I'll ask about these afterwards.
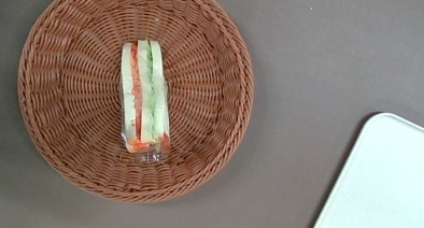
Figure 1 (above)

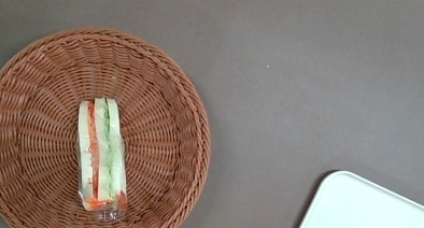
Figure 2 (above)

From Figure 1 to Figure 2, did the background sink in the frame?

Yes

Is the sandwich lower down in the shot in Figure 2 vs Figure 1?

Yes

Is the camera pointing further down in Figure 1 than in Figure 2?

Yes

